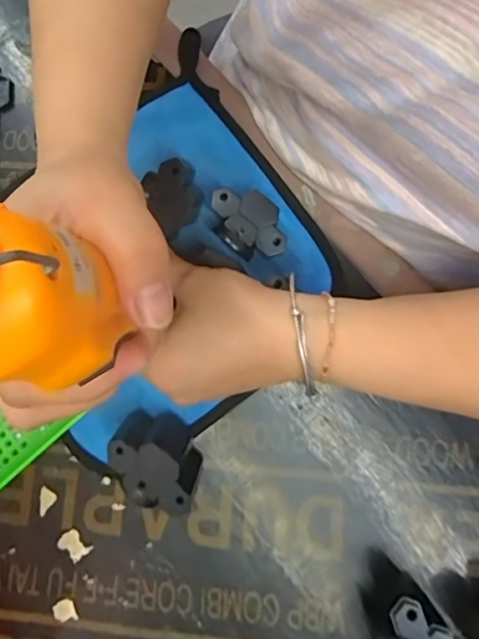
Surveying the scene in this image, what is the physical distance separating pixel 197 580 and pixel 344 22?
1.130 ft

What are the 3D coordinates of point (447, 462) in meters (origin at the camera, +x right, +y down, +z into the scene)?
(0.131, 0.081, 0.380)

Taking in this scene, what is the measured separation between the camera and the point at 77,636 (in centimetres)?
38.4

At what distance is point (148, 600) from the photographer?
383mm

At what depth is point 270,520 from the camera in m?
0.378

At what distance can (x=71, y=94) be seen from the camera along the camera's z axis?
0.206 metres

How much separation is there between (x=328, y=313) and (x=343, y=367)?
27mm

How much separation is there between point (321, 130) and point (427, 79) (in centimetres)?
10.2

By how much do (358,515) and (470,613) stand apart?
0.081 meters

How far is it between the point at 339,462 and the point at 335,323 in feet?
0.457

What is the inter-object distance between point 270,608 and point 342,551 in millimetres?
56

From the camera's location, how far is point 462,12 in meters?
0.189

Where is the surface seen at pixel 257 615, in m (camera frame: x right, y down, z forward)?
(0.007, 0.169, 0.381)

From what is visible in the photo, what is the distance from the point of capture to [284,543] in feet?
1.242

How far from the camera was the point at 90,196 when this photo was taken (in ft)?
0.527

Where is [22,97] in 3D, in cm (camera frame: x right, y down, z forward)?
(-17.4, -17.6, 36.5)

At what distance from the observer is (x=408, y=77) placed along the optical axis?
0.216m

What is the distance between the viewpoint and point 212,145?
14.19 inches
